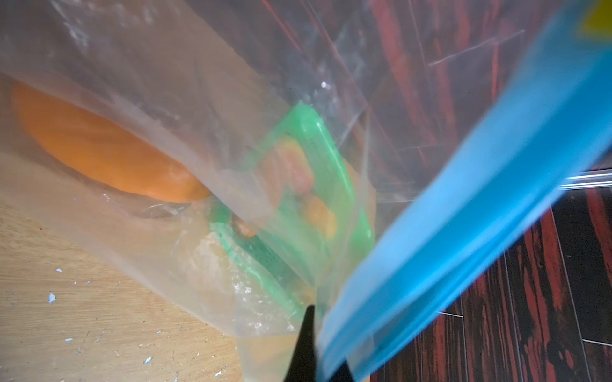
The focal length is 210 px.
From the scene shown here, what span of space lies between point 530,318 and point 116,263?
2.793ft

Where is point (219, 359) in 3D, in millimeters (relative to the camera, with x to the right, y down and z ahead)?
(-131, 215, 296)

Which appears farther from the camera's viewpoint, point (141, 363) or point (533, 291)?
point (533, 291)

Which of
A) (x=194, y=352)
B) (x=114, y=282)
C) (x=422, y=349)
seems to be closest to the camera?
(x=114, y=282)

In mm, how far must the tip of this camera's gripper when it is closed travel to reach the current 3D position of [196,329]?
262

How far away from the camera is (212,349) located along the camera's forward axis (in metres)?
0.29

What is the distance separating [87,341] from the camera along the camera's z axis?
0.20 meters

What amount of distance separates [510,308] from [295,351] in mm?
766

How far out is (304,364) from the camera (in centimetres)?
6.4

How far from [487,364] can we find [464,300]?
0.479ft

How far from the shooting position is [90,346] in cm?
19.9

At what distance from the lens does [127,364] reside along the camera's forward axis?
0.22m

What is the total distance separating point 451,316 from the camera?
0.64 meters

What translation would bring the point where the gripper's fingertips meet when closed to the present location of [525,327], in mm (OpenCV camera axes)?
(537, 268, 447)

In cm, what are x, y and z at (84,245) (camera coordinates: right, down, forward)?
(-21.7, 4.6, 20.2)

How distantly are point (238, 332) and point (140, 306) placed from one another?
135 mm

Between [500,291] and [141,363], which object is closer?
[141,363]

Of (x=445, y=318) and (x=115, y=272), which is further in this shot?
(x=445, y=318)

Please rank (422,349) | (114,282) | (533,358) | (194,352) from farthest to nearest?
1. (422,349)
2. (533,358)
3. (194,352)
4. (114,282)

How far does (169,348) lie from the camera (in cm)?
25.0

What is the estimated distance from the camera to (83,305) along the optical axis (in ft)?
0.65

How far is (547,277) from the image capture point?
0.55m

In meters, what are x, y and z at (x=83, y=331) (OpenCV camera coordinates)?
(-0.212, 0.118, 0.197)

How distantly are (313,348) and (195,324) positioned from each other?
0.28 metres

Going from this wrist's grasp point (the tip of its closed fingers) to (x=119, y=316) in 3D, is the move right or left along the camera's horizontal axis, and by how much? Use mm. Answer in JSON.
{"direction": "left", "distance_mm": 198}
